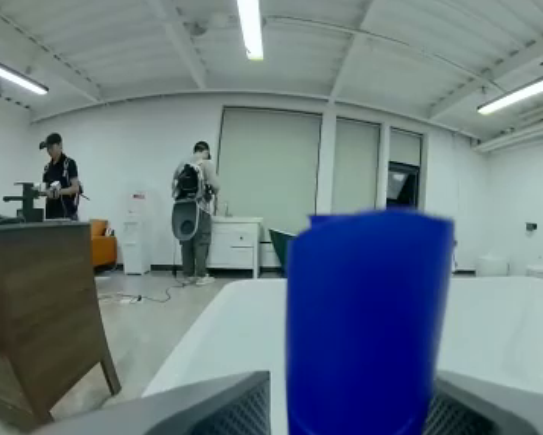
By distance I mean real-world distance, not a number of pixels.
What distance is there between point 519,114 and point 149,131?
5651mm

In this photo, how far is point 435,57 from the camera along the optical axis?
180.2 cm

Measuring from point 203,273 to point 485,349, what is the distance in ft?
9.128

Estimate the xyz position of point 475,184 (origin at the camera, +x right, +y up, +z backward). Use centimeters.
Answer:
(365.4, 78.9, -319.8)

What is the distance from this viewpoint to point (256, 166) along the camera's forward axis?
3.538 metres

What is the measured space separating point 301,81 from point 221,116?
1266mm

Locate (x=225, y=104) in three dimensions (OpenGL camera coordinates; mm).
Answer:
(-737, 1709, -3524)

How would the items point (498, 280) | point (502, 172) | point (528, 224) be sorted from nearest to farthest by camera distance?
point (498, 280)
point (528, 224)
point (502, 172)

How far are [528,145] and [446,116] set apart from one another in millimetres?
1503

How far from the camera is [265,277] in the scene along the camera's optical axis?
3059 mm

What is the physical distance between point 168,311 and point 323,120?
321.5cm

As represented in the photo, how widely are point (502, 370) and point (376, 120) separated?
374.7cm

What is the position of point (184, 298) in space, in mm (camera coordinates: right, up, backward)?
(-864, -749, -2172)

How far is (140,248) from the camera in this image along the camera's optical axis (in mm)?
3153

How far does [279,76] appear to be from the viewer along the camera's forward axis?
314.9 cm

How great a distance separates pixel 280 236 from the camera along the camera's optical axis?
9.068ft

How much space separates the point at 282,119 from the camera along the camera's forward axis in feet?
11.639

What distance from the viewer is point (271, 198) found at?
11.550 ft

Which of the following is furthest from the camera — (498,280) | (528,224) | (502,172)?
(502,172)

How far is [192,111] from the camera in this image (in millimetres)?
3534

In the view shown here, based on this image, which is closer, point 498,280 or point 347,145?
point 498,280

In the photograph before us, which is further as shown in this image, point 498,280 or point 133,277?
point 133,277

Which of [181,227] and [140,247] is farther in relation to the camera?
[140,247]
